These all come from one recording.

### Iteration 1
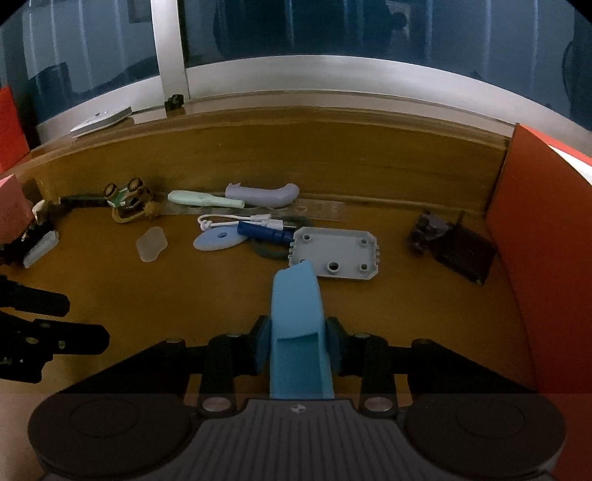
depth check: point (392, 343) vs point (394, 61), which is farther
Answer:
Between point (392, 343) and point (394, 61), the one lying at greater depth is point (394, 61).
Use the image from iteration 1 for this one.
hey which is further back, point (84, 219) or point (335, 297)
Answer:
Comparing how far point (84, 219) and point (335, 297) are from the camera, the farther is point (84, 219).

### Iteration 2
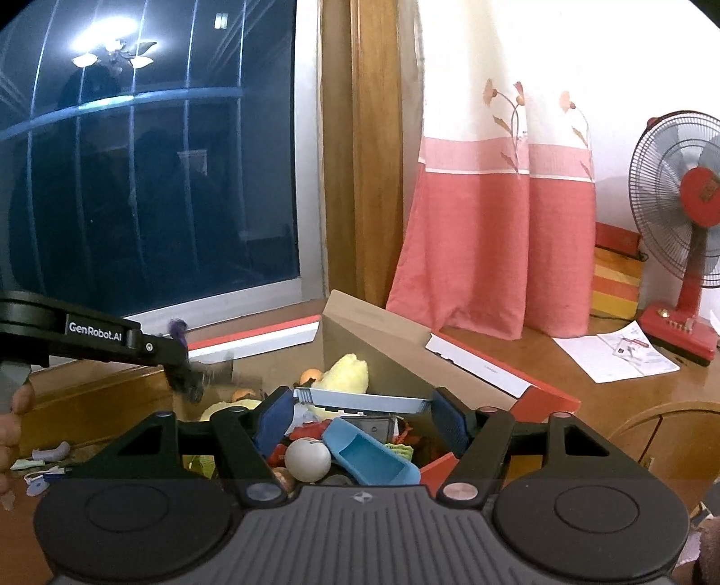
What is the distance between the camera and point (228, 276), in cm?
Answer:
Seen from the camera, point (228, 276) lies at a depth of 54.4 centimeters.
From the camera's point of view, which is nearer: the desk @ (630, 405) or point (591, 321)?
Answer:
Depth-wise, of the desk @ (630, 405) and point (591, 321), the nearer is the desk @ (630, 405).
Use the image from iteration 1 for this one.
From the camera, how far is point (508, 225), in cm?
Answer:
Looking through the camera, point (508, 225) is about 20.2 centimeters away.
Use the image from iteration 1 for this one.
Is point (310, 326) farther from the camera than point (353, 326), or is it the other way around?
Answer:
Comparing how far point (310, 326) and point (353, 326) are from the camera, the farther is point (353, 326).

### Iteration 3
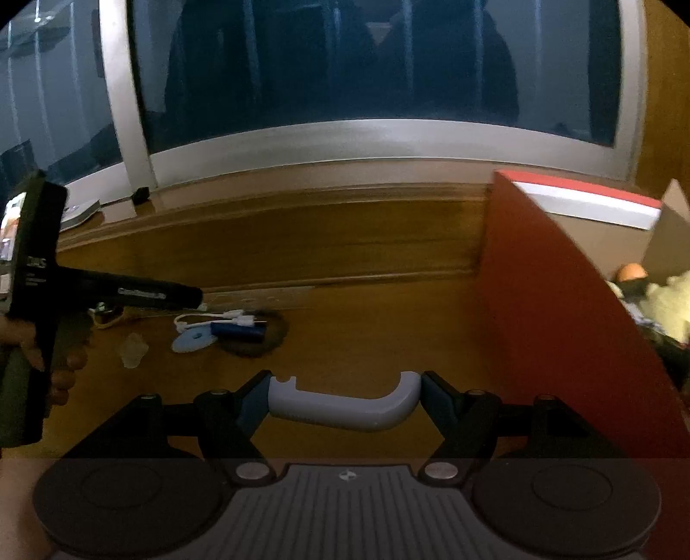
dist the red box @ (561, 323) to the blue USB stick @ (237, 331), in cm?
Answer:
Between the red box @ (561, 323) and the blue USB stick @ (237, 331), the distance is 23.7 centimeters.
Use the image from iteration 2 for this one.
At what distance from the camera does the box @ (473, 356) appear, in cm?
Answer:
The box @ (473, 356) appears at a camera distance of 55.2 centimeters.

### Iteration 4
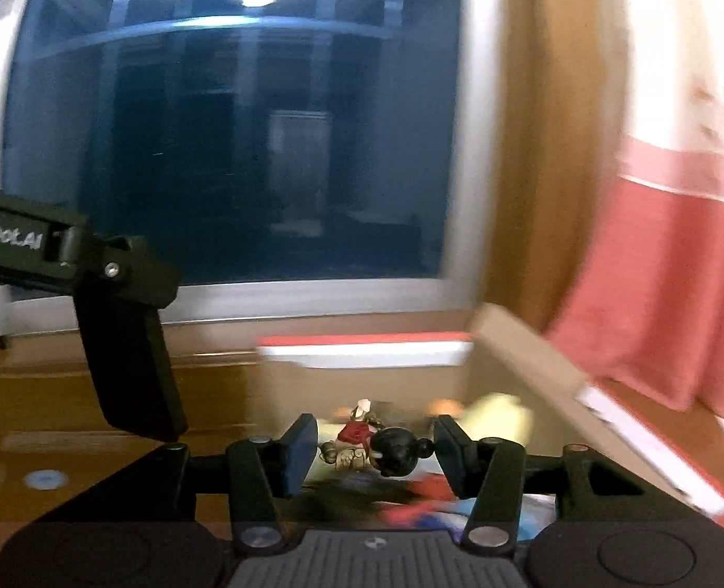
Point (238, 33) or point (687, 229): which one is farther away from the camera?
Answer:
From the camera's viewpoint, the farther of point (238, 33) and point (687, 229) is point (687, 229).
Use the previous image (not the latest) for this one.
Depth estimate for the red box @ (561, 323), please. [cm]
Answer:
From the lens, the red box @ (561, 323) is about 15.2 centimeters away.
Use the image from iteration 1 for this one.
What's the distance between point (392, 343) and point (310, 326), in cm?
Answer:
The direct distance between point (392, 343) and point (310, 326) works out to 6.1 centimeters.
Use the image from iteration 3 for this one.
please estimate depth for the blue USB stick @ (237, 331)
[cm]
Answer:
The blue USB stick @ (237, 331) sits 25.7 centimeters from the camera.
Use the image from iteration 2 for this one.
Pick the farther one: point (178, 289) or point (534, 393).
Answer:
From the camera's viewpoint, the farther of point (178, 289) and point (534, 393) is point (178, 289).
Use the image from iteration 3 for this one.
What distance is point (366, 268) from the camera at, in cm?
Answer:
Along the camera's viewing axis, point (366, 268) is 30.7 centimeters out.
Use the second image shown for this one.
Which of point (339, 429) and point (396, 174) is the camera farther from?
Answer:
Comparing point (339, 429) with point (396, 174), the object at greater depth is point (396, 174).
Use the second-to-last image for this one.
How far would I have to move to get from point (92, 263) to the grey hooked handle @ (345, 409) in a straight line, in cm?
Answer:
The vector from point (92, 263) to the grey hooked handle @ (345, 409) has a length of 35.4 centimeters.
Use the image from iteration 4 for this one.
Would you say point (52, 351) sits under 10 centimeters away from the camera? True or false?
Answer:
False.
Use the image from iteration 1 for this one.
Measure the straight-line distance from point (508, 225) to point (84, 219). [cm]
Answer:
The actual distance between point (508, 225) and point (84, 219) is close to 49.0 centimeters.
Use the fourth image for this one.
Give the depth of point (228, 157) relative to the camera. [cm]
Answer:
Point (228, 157) has a depth from the camera of 42.2 centimeters.
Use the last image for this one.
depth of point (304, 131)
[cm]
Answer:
Seen from the camera, point (304, 131) lies at a depth of 43.8 centimeters.
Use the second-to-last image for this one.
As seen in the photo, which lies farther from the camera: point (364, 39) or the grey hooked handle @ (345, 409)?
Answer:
Of point (364, 39) and the grey hooked handle @ (345, 409), the one with the larger depth is point (364, 39).
